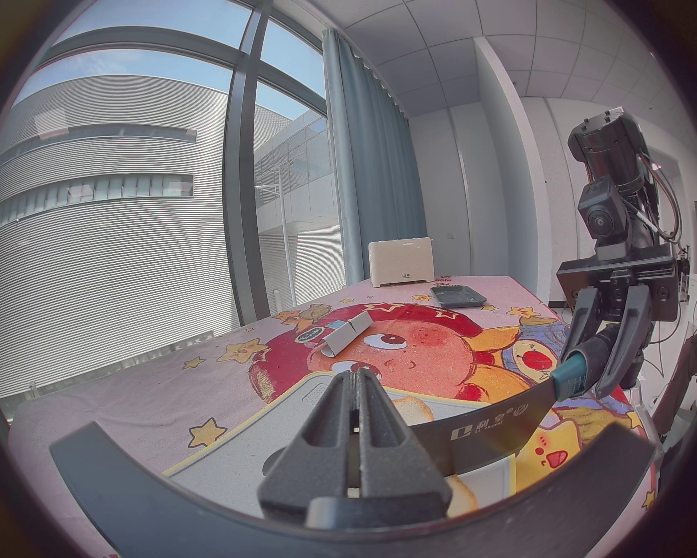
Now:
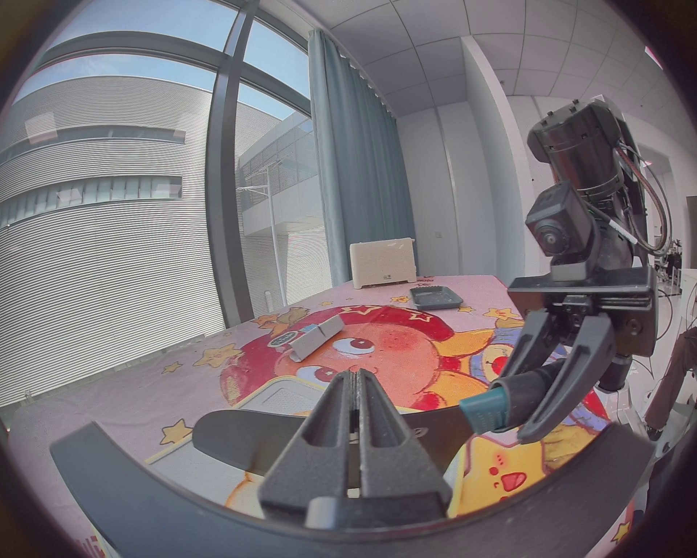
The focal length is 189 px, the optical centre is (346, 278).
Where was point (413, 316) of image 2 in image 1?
[439, 314]
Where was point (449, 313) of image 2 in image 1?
[473, 311]
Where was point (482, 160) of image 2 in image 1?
[495, 161]
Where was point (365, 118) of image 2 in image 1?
[379, 118]
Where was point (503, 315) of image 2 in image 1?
[525, 314]
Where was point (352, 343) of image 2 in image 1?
[383, 339]
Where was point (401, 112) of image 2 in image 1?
[414, 112]
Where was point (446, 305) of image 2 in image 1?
[469, 303]
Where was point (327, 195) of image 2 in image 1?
[343, 194]
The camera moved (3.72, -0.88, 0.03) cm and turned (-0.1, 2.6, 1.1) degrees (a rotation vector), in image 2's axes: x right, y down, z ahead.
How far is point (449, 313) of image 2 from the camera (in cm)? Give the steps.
In image 1: (473, 311)
Lens distortion: too large to triangulate
Depth by eye ≈ 33.9 cm
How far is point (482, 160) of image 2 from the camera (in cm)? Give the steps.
In image 1: (495, 161)
Lens distortion: too large to triangulate
Depth by eye ≈ 218.2 cm
